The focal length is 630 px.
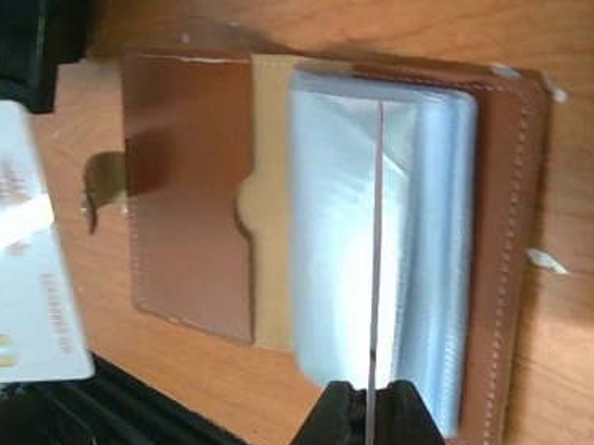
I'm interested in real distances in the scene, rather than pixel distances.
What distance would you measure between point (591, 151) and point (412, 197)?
0.045 m

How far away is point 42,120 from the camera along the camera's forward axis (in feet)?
1.244

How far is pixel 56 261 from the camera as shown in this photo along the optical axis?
18.0cm

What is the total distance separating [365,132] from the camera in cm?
16.1

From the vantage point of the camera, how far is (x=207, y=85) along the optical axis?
0.213 m

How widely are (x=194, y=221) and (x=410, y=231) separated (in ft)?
0.340

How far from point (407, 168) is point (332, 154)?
25 mm

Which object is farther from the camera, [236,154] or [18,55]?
[18,55]

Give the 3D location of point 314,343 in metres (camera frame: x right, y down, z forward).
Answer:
(0.006, 0.036, 0.192)

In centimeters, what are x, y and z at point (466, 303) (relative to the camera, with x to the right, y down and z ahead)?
(4.3, 2.1, 15.7)

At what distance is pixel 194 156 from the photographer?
0.227m

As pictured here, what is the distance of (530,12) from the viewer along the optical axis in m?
0.134

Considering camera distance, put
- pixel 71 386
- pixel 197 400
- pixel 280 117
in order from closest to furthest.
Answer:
pixel 280 117, pixel 197 400, pixel 71 386

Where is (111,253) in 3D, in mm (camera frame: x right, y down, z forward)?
(-97, 16, 345)

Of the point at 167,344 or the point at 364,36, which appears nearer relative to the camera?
the point at 364,36

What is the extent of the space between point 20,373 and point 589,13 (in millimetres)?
181

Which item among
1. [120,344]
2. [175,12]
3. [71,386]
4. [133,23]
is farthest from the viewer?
[71,386]

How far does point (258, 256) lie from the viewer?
226 mm

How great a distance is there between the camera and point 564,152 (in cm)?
13.5

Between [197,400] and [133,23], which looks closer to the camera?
[133,23]

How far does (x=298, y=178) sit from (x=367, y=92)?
0.037m

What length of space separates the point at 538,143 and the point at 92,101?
24.4cm

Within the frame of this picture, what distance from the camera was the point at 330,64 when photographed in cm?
18.4
